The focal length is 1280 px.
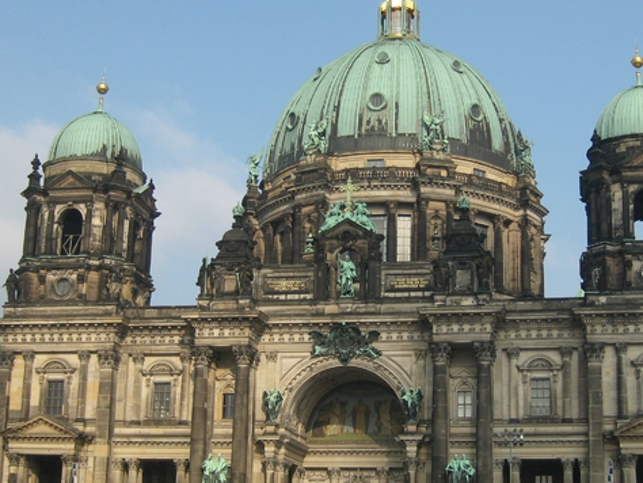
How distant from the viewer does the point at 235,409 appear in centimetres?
7460

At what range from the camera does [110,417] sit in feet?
255

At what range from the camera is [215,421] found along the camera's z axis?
3011 inches

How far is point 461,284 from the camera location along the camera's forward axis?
74.0 metres

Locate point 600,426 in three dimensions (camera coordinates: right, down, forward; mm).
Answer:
(15595, 10366, 70609)

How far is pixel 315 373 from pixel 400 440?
6.73m

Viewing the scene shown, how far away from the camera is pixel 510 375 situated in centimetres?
7369

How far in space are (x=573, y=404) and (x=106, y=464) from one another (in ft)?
91.7

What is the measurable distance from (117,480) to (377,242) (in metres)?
21.3

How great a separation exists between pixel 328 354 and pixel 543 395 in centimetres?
1283

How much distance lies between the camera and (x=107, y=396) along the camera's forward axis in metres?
77.9

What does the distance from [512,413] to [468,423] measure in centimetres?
258

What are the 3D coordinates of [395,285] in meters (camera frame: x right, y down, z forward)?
(4.50, 2.69, 77.70)

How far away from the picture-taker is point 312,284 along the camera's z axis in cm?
7786

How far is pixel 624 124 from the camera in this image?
76.8 meters

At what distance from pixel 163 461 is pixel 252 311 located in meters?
11.5

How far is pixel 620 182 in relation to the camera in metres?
74.9

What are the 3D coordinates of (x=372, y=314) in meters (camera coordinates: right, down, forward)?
(3.01, 4.30, 75.49)
